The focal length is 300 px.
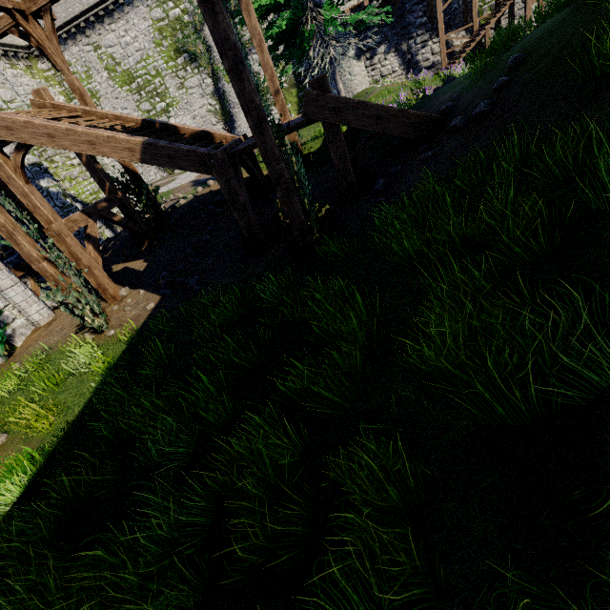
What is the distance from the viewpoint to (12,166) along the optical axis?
739cm

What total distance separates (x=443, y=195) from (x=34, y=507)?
24.4ft

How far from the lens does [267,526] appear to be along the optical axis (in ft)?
8.18

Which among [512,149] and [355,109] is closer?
[512,149]

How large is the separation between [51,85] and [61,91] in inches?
29.0

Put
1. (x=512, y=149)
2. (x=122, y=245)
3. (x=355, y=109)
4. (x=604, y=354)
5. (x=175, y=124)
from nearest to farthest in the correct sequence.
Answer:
(x=604, y=354) → (x=512, y=149) → (x=355, y=109) → (x=175, y=124) → (x=122, y=245)

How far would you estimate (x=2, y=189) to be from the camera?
10125 millimetres

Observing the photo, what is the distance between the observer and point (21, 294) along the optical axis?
9.41 m

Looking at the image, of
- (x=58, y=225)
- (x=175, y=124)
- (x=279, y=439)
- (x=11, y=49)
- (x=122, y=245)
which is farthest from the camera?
(x=11, y=49)

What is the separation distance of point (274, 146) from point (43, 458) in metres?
6.30

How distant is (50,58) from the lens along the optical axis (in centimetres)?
945

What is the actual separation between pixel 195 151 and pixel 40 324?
25.9 feet

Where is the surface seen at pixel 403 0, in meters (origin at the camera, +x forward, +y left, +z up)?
(22.83, -7.38, 22.79)

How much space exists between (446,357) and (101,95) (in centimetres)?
3863

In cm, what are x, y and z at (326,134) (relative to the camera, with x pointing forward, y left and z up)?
(684, -48, 382)

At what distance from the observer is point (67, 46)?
26.6 m

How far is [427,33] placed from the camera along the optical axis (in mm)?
23359

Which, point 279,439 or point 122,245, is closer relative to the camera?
point 279,439

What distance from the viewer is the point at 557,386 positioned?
215 centimetres

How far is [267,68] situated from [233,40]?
5.77 metres

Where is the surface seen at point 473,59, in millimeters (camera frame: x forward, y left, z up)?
(8375, -4619, 6739)

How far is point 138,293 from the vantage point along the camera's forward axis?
9.17 meters
